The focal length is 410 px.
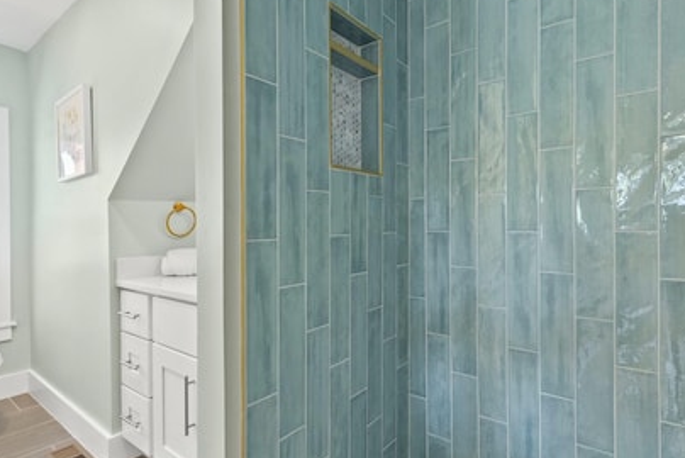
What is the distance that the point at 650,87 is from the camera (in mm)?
1161

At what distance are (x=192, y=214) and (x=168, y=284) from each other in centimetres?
61

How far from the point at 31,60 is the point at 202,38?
8.11 feet

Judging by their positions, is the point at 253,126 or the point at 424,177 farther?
the point at 424,177

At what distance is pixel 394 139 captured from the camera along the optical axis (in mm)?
1601

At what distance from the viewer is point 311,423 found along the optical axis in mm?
1203

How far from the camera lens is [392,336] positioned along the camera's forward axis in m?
1.59

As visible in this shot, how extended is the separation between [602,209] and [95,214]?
216 cm

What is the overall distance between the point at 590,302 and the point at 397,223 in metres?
0.69

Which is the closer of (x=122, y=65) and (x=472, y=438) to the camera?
(x=472, y=438)

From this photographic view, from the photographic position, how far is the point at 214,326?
1.03m

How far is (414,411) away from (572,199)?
1000 millimetres

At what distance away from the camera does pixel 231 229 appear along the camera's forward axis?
1.00 meters

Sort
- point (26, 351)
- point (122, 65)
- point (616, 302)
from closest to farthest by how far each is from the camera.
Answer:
1. point (616, 302)
2. point (122, 65)
3. point (26, 351)

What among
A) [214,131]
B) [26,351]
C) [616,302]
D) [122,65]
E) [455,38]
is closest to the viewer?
[214,131]

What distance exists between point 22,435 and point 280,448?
1.98 m

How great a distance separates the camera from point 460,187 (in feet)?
5.01

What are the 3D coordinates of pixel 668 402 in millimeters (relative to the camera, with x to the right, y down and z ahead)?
(906, 483, 1154)

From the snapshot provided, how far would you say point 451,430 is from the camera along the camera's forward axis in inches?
61.7

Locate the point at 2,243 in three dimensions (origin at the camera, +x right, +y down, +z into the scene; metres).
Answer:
(-2.20, 0.09, 2.67)

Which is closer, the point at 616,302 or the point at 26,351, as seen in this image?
the point at 616,302

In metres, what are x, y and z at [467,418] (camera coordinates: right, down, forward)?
(0.46, 0.70, 1.53)

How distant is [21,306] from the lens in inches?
108
